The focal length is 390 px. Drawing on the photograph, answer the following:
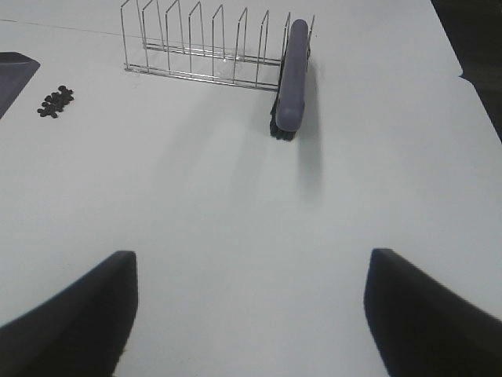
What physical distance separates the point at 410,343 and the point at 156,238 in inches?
15.06

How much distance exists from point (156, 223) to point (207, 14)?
22.01 inches

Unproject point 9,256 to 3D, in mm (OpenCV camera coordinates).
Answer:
(-250, 85, 411)

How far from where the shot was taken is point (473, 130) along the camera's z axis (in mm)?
613

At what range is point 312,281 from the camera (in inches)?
16.24

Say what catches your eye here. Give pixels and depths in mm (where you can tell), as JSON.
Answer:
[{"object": "beans", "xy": [55, 102], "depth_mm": 596}, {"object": "wire rack", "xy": [204, 43]}, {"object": "dustpan", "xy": [14, 74], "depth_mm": 640}, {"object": "brush", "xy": [292, 74], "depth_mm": 460}]

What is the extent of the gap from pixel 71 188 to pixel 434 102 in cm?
57.1

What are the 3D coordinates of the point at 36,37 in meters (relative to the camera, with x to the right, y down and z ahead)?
(-0.398, -0.255, 0.735)

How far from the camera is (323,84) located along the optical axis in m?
0.68

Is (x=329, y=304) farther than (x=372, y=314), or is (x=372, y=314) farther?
(x=329, y=304)

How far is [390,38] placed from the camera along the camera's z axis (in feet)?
2.68

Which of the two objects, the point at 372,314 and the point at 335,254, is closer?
the point at 372,314

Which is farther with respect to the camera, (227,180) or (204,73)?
(204,73)

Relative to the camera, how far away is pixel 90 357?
0.07 metres

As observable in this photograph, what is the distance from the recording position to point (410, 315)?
8.3 cm

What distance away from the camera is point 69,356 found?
66 millimetres

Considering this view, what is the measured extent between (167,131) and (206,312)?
0.28 meters

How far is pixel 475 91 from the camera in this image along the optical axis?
2.270ft
